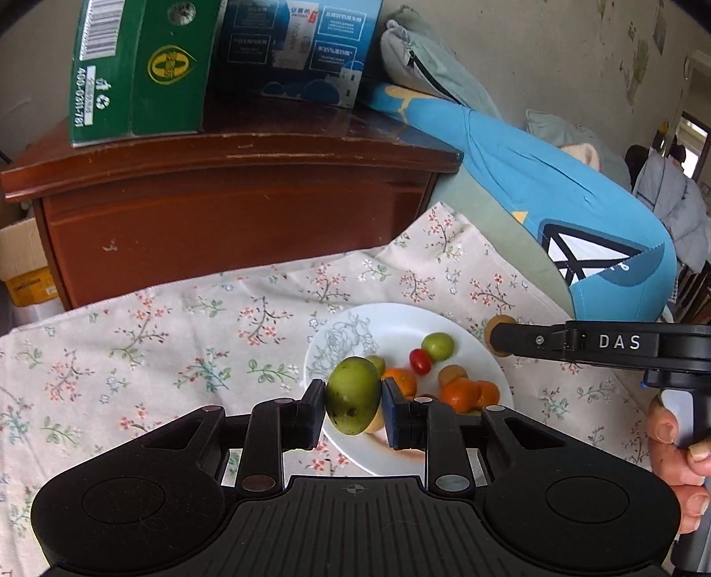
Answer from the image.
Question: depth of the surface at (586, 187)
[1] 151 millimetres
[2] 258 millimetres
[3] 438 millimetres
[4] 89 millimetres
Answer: [2]

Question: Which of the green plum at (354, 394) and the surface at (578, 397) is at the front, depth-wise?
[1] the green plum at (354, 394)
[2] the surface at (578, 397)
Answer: [1]

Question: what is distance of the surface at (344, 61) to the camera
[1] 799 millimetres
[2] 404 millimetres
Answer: [2]

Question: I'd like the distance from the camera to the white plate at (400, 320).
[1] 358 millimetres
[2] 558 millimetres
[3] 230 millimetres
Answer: [1]

